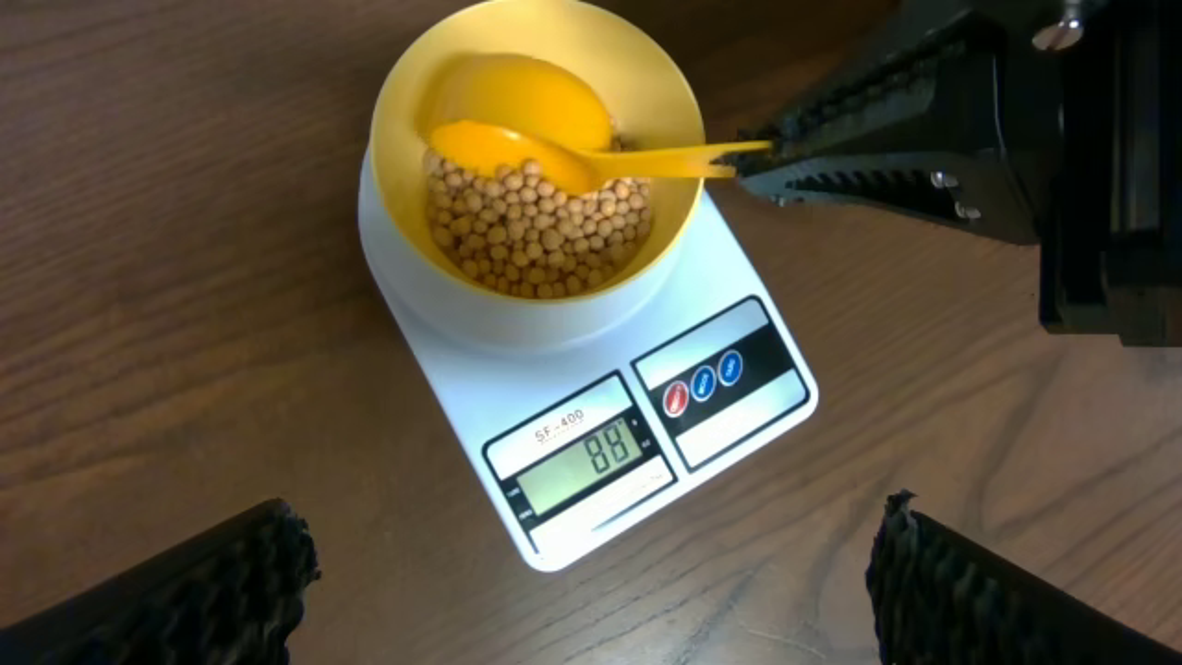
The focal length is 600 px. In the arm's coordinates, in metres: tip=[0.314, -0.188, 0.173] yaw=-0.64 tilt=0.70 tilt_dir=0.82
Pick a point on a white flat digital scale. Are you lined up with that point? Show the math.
White flat digital scale: pixel (553, 377)
Going straight down, the gripper lands at: (554, 505)
Error right in the picture: about -0.002 m
Error up in the picture: about 0.052 m
Picture right, in the arm's axes = (cos(yaw), sin(yaw)) = (cos(-0.64), sin(-0.64)) = (0.802, -0.597)
Picture up, in the arm's axes = (-sin(yaw), cos(yaw)) = (0.597, 0.802)
Move = error right * picture right + error up * picture up = -0.002 * (0.802, -0.597) + 0.052 * (0.597, 0.802) = (0.029, 0.043) m
Goal = tip + move = (0.314, -0.188) + (0.029, 0.043) = (0.343, -0.145) m
Distance to move = sqrt(0.029^2 + 0.043^2) = 0.052 m
Lined up (within 0.02 m)? 0.052 >= 0.02, so no
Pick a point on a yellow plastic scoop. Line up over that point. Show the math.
Yellow plastic scoop: pixel (518, 145)
Going straight down, the gripper lands at: (554, 505)
Error right in the picture: about -0.019 m
Error up in the picture: about 0.119 m
Picture right, in the arm's axes = (cos(yaw), sin(yaw)) = (cos(-0.64), sin(-0.64)) = (0.802, -0.597)
Picture up, in the arm's axes = (-sin(yaw), cos(yaw)) = (0.597, 0.802)
Move = error right * picture right + error up * picture up = -0.019 * (0.802, -0.597) + 0.119 * (0.597, 0.802) = (0.056, 0.107) m
Goal = tip + move = (0.314, -0.188) + (0.056, 0.107) = (0.370, -0.081) m
Distance to move = sqrt(0.056^2 + 0.107^2) = 0.121 m
Already lined up (within 0.02 m)? 0.121 >= 0.02, so no
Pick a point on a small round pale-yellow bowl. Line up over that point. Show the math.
Small round pale-yellow bowl: pixel (636, 67)
Going straight down, the gripper lands at: (554, 505)
Error right in the picture: about 0.024 m
Error up in the picture: about 0.167 m
Picture right, in the arm's axes = (cos(yaw), sin(yaw)) = (cos(-0.64), sin(-0.64)) = (0.802, -0.597)
Picture up, in the arm's axes = (-sin(yaw), cos(yaw)) = (0.597, 0.802)
Move = error right * picture right + error up * picture up = 0.024 * (0.802, -0.597) + 0.167 * (0.597, 0.802) = (0.119, 0.120) m
Goal = tip + move = (0.314, -0.188) + (0.119, 0.120) = (0.433, -0.068) m
Distance to move = sqrt(0.119^2 + 0.120^2) = 0.169 m
Already lined up (within 0.02 m)? 0.169 >= 0.02, so no
